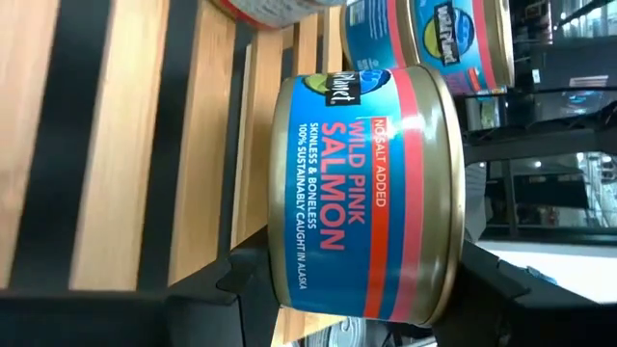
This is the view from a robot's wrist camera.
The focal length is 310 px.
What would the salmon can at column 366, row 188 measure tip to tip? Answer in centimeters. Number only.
6.8
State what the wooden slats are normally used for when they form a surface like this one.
They are normally used to support items placed on top of them.
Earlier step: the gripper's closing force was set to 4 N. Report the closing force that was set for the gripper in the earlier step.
The gripper's closing force was set to 4 N.
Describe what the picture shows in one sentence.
A black gripper holds a blue and pink can of wild pink salmon above a slatted wooden surface, with other cans nearby.
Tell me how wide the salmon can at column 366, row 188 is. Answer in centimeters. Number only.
4.5
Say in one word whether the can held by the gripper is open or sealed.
Sealed
